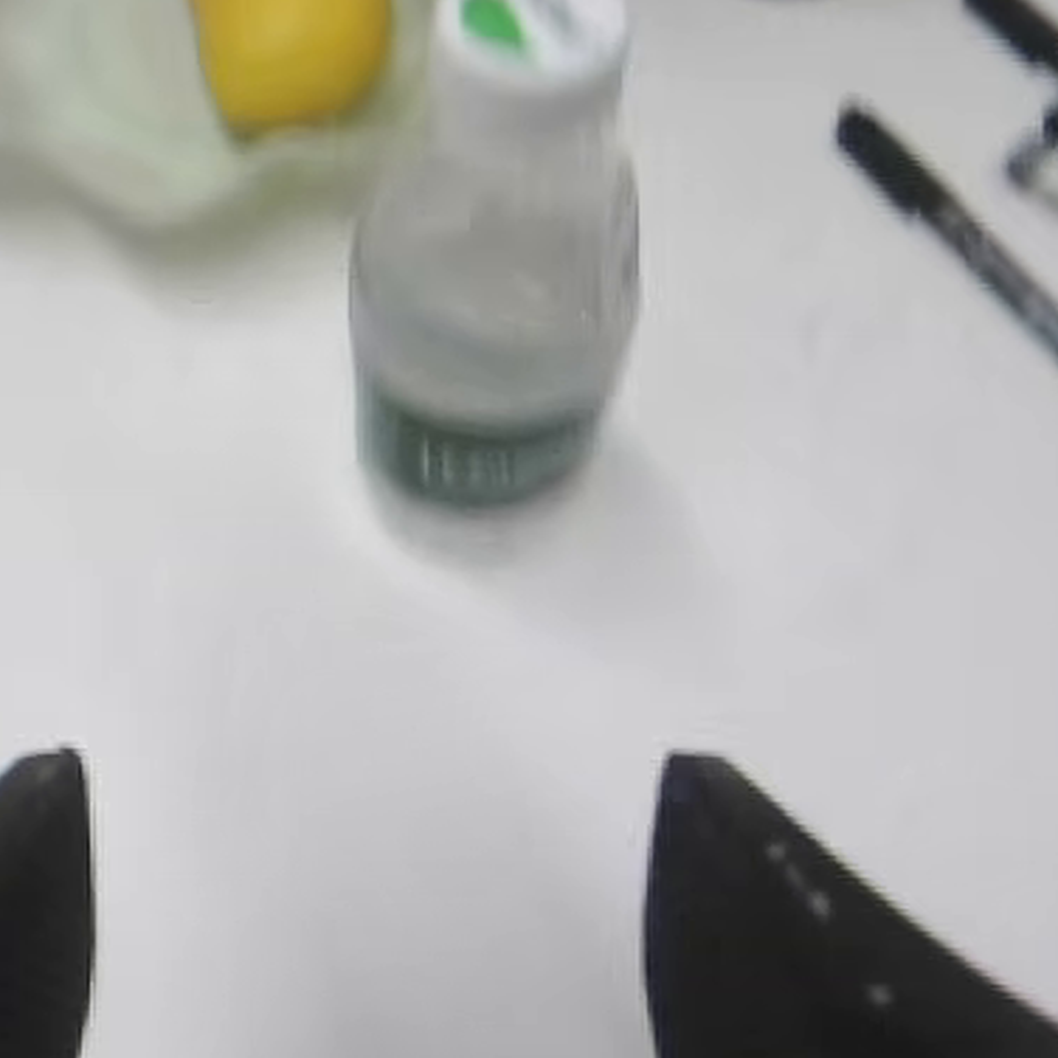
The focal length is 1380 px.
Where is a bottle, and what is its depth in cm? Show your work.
Pixel: (502, 279)
Endpoints: (355, 227), (637, 227)
Span in pixels = 637 − 355 = 282 px
Physical span ≈ 5.3 cm
Distance from the camera = focal length × physical span / span in pixels = 1380 × 5.3 / 282 = 25.9 cm
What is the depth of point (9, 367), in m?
0.38
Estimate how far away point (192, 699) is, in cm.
33.3
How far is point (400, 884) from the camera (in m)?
0.31
